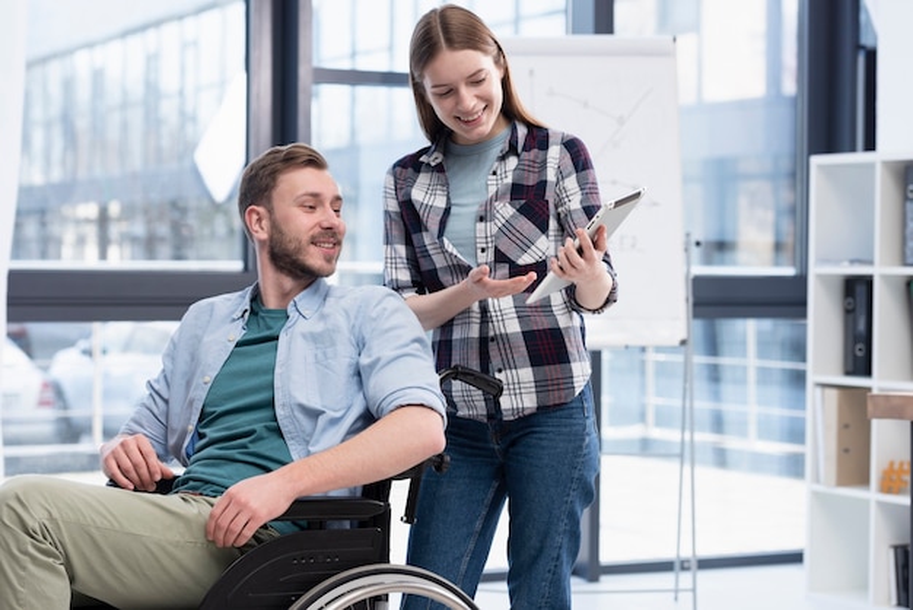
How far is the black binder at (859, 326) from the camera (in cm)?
401.6
